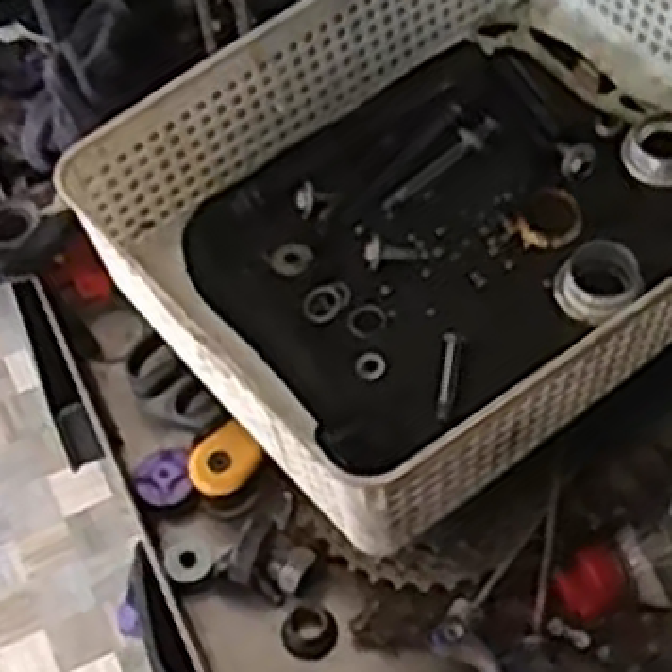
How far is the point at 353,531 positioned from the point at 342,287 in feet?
0.464

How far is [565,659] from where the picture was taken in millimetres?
595

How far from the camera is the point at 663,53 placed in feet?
2.370

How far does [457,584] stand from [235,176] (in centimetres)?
25.4

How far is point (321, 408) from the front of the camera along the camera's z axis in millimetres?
627

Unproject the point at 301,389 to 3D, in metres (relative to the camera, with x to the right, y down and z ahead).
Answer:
(-0.017, 0.026, 0.641)

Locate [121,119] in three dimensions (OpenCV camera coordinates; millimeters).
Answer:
(-104, -105, 649)

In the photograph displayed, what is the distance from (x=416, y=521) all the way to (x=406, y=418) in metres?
0.061

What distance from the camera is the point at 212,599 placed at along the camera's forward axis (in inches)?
25.27

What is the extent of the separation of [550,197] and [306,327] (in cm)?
14.4

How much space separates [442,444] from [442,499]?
6.3cm

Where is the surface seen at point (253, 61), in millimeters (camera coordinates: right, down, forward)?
(-41, -139, 679)

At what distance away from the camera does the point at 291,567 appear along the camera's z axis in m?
0.624

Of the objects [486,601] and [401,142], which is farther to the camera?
[401,142]

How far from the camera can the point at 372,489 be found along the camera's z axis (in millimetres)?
526

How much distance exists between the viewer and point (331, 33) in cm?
70.1

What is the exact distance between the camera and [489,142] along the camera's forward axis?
2.315 feet

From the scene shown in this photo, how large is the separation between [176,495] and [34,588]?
0.987m

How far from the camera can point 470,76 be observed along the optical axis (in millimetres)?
734

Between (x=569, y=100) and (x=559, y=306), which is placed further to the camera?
(x=569, y=100)
